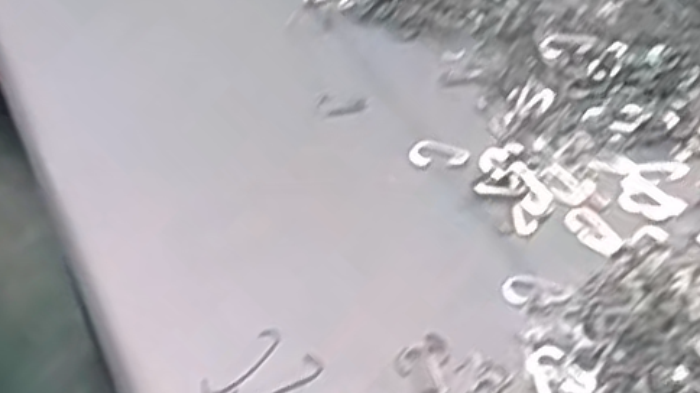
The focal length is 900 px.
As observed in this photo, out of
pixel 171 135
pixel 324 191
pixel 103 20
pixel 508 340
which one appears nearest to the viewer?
pixel 508 340

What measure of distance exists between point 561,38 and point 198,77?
0.890 feet

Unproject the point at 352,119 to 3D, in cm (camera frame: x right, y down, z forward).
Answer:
(0.1, -5.4, 62.3)

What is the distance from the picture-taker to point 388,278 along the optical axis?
532 mm

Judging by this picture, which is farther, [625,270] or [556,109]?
[556,109]

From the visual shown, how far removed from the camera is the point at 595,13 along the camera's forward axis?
68.8 cm

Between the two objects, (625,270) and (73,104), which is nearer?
(625,270)

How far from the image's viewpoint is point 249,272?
0.533 m

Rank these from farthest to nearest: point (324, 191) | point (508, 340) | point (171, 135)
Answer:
point (171, 135) > point (324, 191) > point (508, 340)

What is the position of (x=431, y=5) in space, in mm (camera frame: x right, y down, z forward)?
(62, -145, 681)

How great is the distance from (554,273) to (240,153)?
0.723 ft

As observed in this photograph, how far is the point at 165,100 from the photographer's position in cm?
67.0

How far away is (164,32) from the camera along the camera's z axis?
72.3 centimetres

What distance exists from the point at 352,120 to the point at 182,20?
7.61 inches

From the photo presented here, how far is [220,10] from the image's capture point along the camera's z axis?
2.365 ft

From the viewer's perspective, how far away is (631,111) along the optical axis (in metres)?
0.622

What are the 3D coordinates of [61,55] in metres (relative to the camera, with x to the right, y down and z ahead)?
(-0.244, -0.119, 0.747)

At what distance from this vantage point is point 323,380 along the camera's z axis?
485 millimetres

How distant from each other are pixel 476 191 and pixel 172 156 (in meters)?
0.210

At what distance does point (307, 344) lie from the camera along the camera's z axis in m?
0.500

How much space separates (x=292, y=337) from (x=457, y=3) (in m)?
0.311

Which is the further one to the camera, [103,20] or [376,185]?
[103,20]

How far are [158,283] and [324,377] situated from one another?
11.7 cm
